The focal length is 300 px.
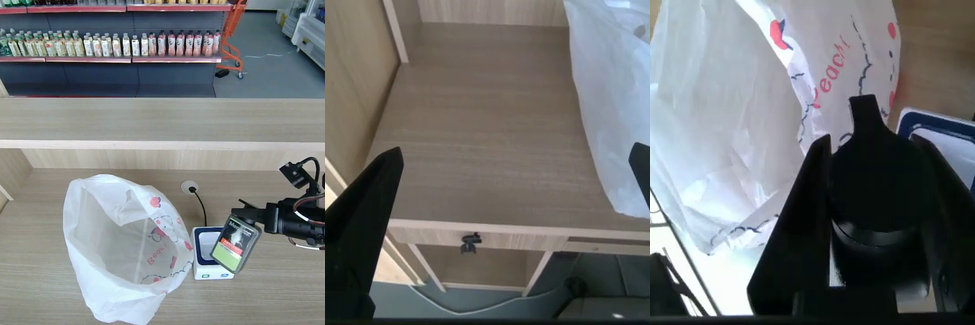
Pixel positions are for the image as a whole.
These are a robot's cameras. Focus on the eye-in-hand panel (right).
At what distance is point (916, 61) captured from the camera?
31.5 centimetres

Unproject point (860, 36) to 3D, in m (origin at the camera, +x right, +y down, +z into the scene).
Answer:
(0.044, -0.114, 0.260)

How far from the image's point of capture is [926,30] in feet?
1.015

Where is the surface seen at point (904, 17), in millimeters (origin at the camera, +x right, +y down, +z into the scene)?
(108, -172, 335)

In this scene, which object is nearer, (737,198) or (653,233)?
(737,198)

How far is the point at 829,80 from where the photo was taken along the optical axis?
0.774 ft

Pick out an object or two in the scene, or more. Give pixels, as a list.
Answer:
- dark packet [872, 212]

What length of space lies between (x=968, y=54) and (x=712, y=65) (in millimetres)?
304

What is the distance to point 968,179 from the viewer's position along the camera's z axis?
0.648ft

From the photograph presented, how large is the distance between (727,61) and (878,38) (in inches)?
8.40

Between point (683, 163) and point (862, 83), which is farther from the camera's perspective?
point (683, 163)

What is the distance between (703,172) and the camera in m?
0.360

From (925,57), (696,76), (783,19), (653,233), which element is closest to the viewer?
(783,19)

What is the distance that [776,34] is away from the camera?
252 millimetres

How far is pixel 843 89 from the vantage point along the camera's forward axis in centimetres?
24.2

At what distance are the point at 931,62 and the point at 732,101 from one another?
0.259 metres

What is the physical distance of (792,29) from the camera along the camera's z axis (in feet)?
0.785
